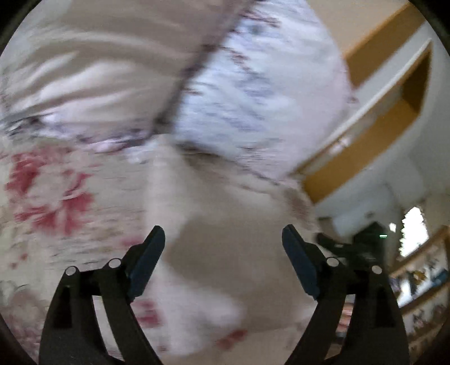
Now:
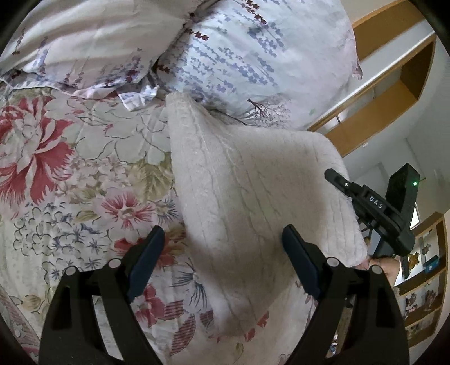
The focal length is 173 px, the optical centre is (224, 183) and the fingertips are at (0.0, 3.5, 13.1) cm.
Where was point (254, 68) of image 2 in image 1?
[245, 118]
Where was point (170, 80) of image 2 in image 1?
[171, 133]
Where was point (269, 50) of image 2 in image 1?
[258, 100]
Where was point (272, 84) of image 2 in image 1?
[262, 131]
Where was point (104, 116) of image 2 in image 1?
[116, 170]
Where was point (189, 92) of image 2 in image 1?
[188, 143]
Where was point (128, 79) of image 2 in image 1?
[134, 137]
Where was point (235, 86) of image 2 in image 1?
[229, 136]
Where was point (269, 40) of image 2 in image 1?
[258, 90]
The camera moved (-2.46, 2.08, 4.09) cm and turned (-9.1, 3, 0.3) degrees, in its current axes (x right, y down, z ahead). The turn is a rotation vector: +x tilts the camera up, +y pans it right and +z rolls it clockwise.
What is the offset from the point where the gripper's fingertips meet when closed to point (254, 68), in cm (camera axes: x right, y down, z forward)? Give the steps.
Match in image 1: (245, 118)
Lens distortion: too large to triangulate
Depth ≈ 21.3 cm
Right of the camera ≈ 4.6 cm
Down from the camera ≈ -17.1 cm
Offset = (right, down, depth) - fingertips = (4.6, -17.1, 21.3) - (0.0, 3.5, 13.1) = (4.6, -20.6, 8.2) cm
Would the fingertips close on that exact spot? no
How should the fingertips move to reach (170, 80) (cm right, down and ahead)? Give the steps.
Match in image 1: (171, 133)
Lens distortion: too large to triangulate
Depth ≈ 19.7 cm
Right of the camera ≈ -7.2 cm
Down from the camera ≈ -14.0 cm
Offset = (right, down, depth) - fingertips = (-7.2, -14.0, 19.7) - (0.0, 3.5, 13.1) = (-7.2, -17.5, 6.6) cm
Would the fingertips close on that exact spot? no
